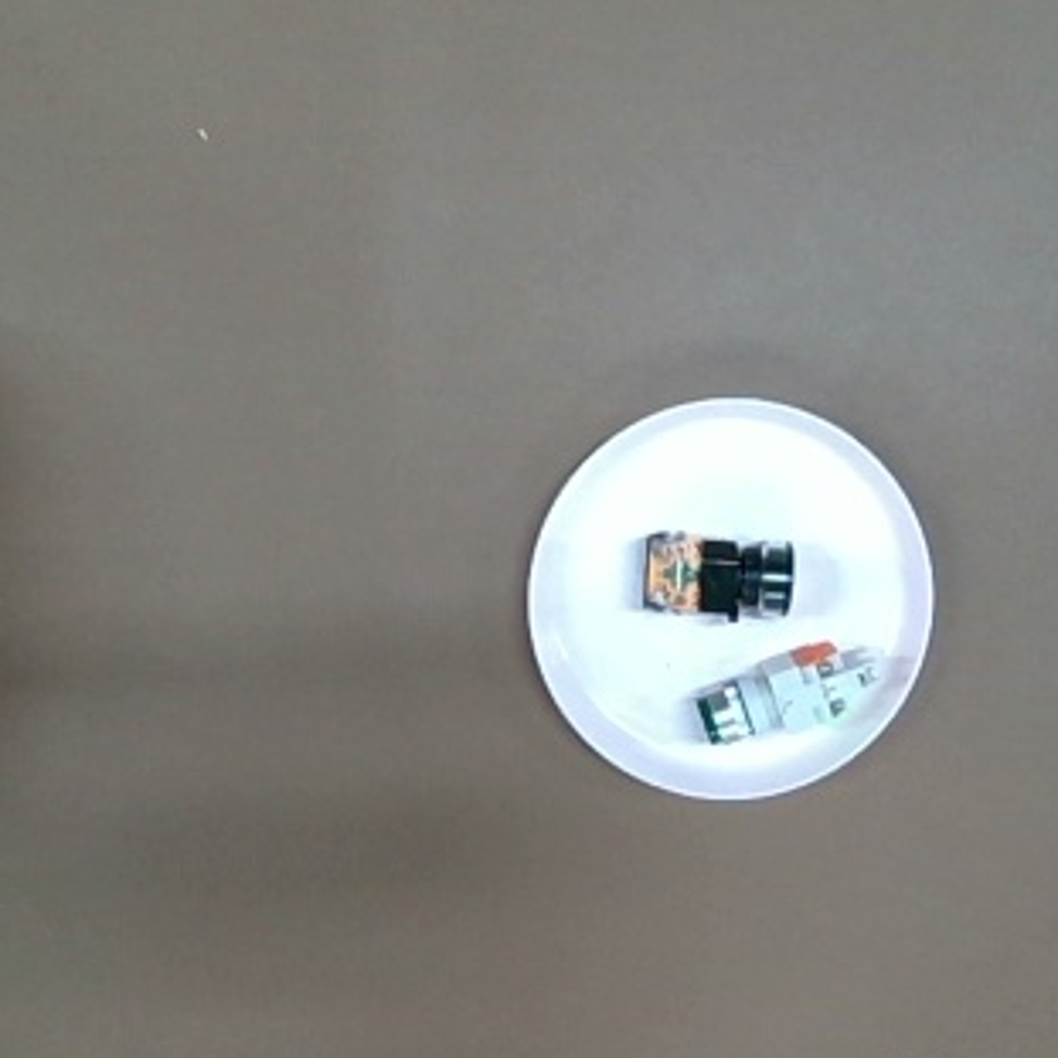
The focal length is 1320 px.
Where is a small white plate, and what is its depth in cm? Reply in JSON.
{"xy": [743, 471], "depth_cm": 60.8}
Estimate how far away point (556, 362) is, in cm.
60.8
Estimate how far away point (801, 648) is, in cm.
61.8
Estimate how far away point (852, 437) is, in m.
0.600
